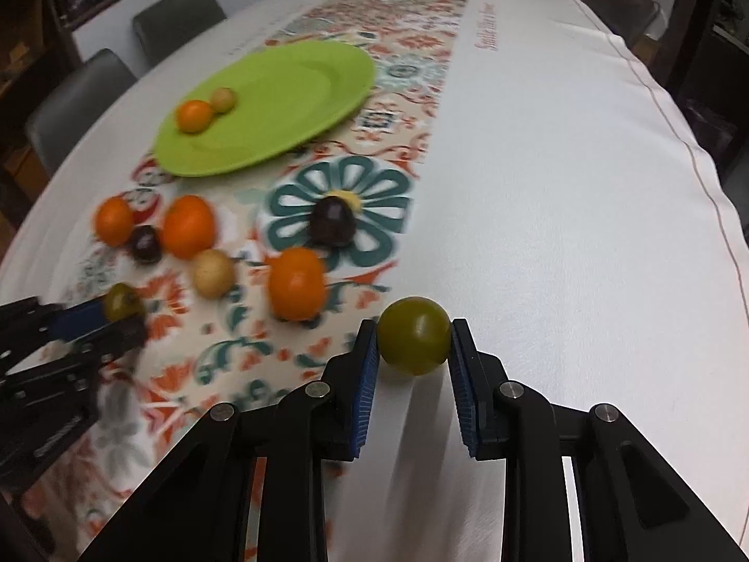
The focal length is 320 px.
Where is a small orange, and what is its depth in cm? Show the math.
Pixel: (297, 291)
Opposite edges: (297, 247), (297, 321)
Apparent size = 321 - 247 = 74 px
True size ≈ 3.3 cm
Distance = focal length · true size / apparent size = 320 · 3.3 / 74 = 14.3 cm
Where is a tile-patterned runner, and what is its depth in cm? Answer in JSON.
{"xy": [206, 352], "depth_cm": 13.7}
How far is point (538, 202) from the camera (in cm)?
19.0
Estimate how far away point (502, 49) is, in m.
0.329
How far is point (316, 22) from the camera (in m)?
0.416
